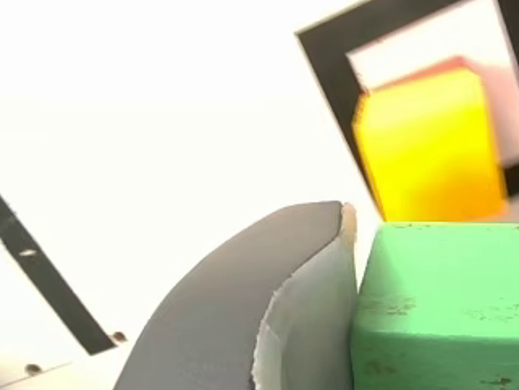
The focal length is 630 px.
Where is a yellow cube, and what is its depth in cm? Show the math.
Position in the image: (424, 130)
Opposite edges: (365, 165), (493, 138)
Size in the image = sqrt((493 - 365)^2 + (165 - 138)^2) = 131 px
Physical size ≈ 4.1 cm
Distance from the camera = focal length * physical size / size in the image = 630 * 4.1 / 131 = 19.7 cm
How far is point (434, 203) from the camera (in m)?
0.208
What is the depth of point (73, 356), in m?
0.363
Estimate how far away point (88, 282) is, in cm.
33.6
